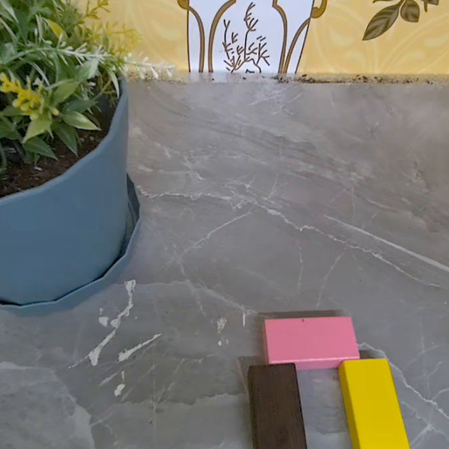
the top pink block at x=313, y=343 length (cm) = 6.0
